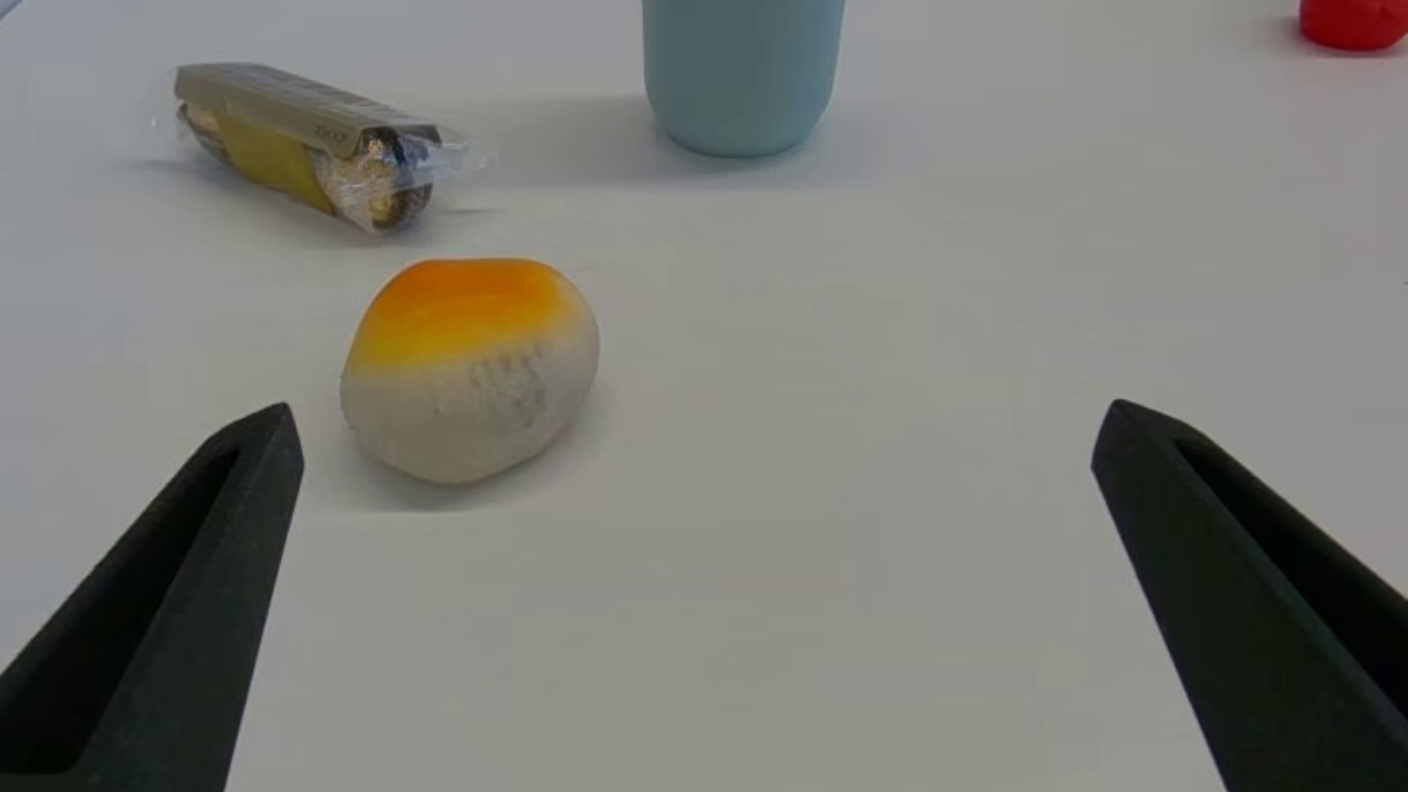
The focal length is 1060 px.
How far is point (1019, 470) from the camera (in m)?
0.257
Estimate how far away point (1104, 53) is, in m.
0.442
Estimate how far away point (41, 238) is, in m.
0.354
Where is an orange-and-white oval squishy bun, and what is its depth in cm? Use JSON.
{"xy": [475, 352], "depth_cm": 24.2}
